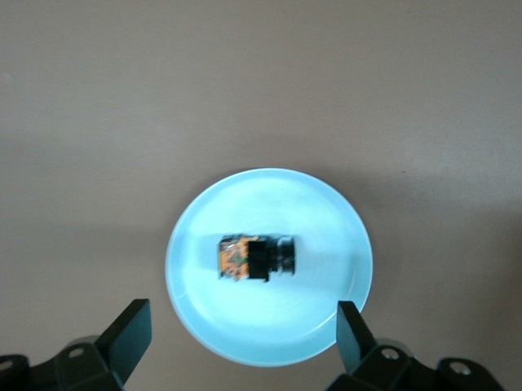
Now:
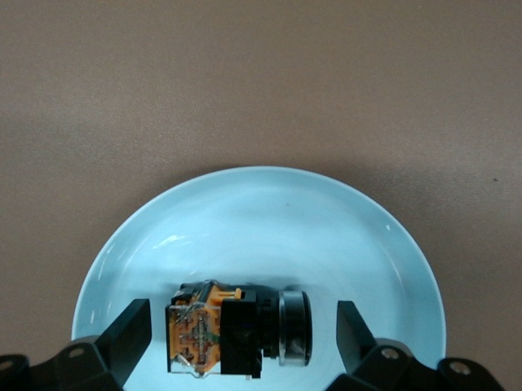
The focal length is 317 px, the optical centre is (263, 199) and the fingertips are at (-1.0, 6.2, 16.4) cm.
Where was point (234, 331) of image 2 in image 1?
[255, 255]
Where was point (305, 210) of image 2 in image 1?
[292, 192]
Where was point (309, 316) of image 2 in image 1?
[294, 249]
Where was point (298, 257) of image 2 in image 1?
[288, 219]
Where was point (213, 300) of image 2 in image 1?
[242, 241]
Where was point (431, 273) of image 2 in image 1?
[362, 226]
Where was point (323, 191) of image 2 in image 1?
[302, 181]
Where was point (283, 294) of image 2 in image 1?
[280, 238]
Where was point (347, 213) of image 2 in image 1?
[316, 193]
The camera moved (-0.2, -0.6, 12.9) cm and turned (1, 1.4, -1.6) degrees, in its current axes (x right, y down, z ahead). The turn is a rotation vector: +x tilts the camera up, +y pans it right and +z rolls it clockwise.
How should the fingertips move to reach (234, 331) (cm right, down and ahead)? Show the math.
Same point in image 1: (255, 255)
Lens distortion: small
Without the rotation = (255, 255) rotated by (-1, -1.4, 1.6) degrees = (246, 260)
Parallax in y = 260 − 331 = -71 px
Pixels from centre = 260 − 199 = 61 px
Depth = (focal length × move down − pixels from centre × move ahead) ÷ parallax = (317 × (-0.6) − 61 × 12.9) ÷ (-71) = (-190.2 − 786.9) ÷ (-71) = -977.1 ÷ (-71) = 13.8 cm
Right of the camera = (x − centre x) × depth ÷ focal length = (234 − 263) × 13.8 ÷ 317 = -1.3 cm
Down from the camera = (y − centre y) × depth ÷ focal length = (331 − 199) × 13.8 ÷ 317 = 5.7 cm
Offset = (right, down, depth) − fingertips = (-1.3, 5.7, 13.8) − (-1.0, 6.2, 16.4) = (-0.3, -0.5, -2.6) cm
Between the fingers? maybe
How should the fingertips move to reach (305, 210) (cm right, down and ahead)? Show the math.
Same point in image 1: (292, 192)
Lens distortion: small
Without the rotation = (292, 192) rotated by (-1, -1.4, 1.6) degrees = (284, 198)
Parallax in x = 284 − 305 = -21 px
Pixels from centre = 284 − 263 = 21 px
Depth = (focal length × move right − pixels from centre × move ahead) ÷ parallax = (317 × (-0.2) − 21 × 12.9) ÷ (-21) = (-63.4 − 270.9) ÷ (-21) = -334.3 ÷ (-21) = 15.9 cm
Right of the camera = (x − centre x) × depth ÷ focal length = (305 − 263) × 15.9 ÷ 317 = 2.1 cm
Down from the camera = (y − centre y) × depth ÷ focal length = (210 − 199) × 15.9 ÷ 317 = 0.6 cm
Offset = (right, down, depth) − fingertips = (2.1, 0.6, 15.9) − (-1.0, 6.2, 16.4) = (3.1, -5.6, -0.5) cm
Between the fingers? no
